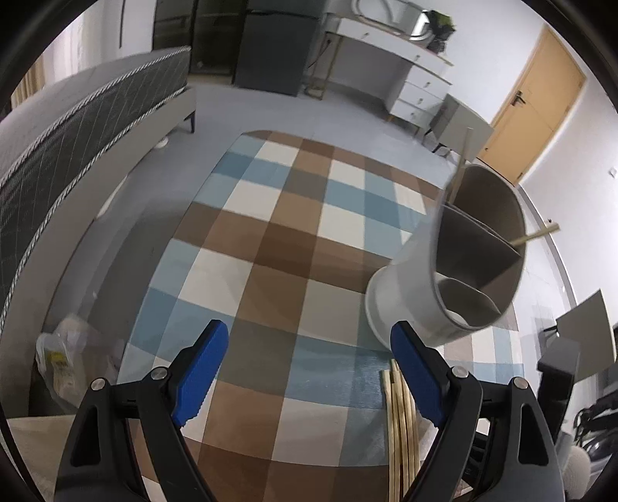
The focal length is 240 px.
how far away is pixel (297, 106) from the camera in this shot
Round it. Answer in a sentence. The estimated depth of pixel (297, 106) from the camera is 131 centimetres.
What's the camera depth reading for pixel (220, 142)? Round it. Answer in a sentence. Pixel (220, 142) is at a depth of 92 centimetres.
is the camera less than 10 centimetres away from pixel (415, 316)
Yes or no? No.
